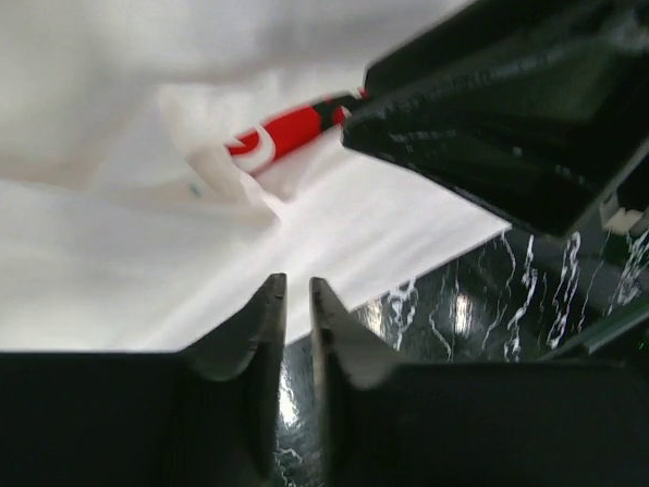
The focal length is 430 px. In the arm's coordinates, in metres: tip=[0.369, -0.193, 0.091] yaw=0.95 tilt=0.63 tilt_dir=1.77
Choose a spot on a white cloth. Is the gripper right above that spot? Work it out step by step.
White cloth: at (86, 247)
Spot straight below the gripper: (235, 216)
Error right in the image ≈ -0.065 m
Error up in the image ≈ 0.003 m
Image right, in the arm's axes = (cos(yaw), sin(yaw)) = (cos(0.95), sin(0.95)) = (0.582, 0.813)
Image up, in the arm's axes = (-sin(yaw), cos(yaw)) = (-0.813, 0.582)
Move = error right × image right + error up × image up = -0.065 × (0.582, 0.813) + 0.003 × (-0.813, 0.582) = (-0.040, -0.051) m
Goal = tip + move = (0.369, -0.193) + (-0.040, -0.051) = (0.329, -0.244) m
Distance to move = √((-0.040)² + (-0.051)²) = 0.065 m
Lined up (within 0.02 m)? 0.065 ≥ 0.02, so no
